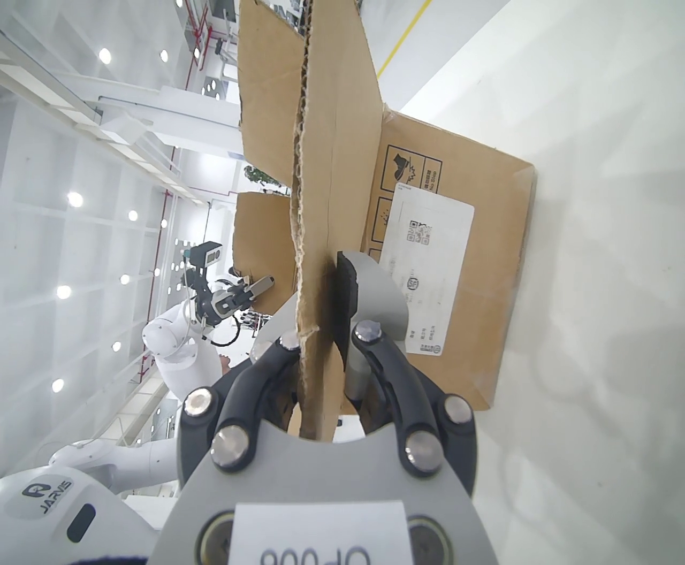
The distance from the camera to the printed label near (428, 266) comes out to 20 centimetres.
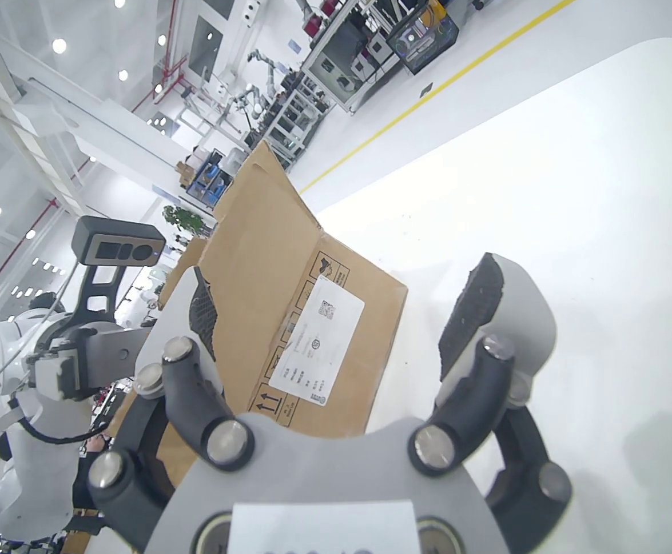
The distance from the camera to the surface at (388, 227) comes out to 51 centimetres.
